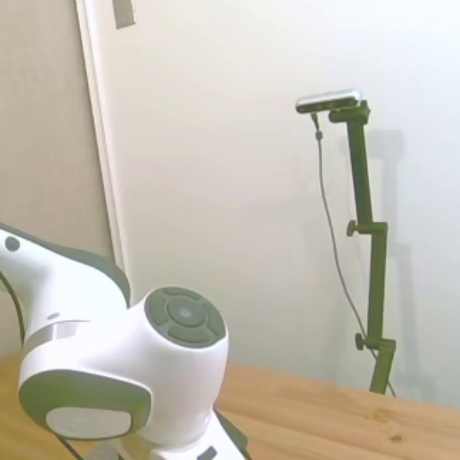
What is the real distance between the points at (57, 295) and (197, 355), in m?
0.142
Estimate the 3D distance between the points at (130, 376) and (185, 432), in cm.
9.4
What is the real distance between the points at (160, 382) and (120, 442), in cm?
19.7
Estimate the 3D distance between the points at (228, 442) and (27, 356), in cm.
21.1
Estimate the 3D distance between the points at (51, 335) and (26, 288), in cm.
8.3
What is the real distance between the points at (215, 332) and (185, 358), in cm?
3.3
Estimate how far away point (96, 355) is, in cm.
44.3
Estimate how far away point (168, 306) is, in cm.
45.0
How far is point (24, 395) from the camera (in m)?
0.454
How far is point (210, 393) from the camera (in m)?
0.471
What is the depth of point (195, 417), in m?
0.493
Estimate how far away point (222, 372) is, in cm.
47.0
